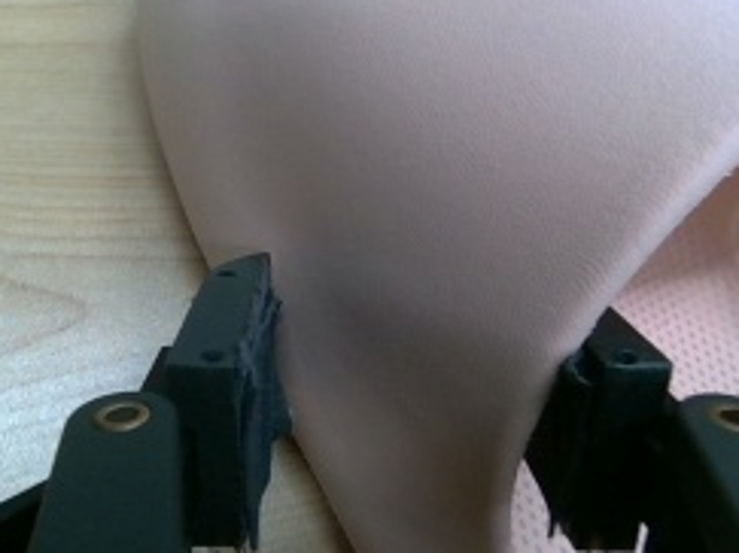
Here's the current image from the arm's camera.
Input: Estimate how far from the lens the point at x=302, y=420 is. Give it in centimeters. Roughly is fine. Digits only.
Output: 10
Input: Measure the point at x=725, y=454 to the point at x=509, y=13, straight line. Give it in centimeters. Roughly is fine. Digits only.
Output: 5
Input: Estimate the real-world distance between the point at x=618, y=378 and the point at x=302, y=420. Give it in centimeters. Roughly is fine. Digits only.
Output: 5
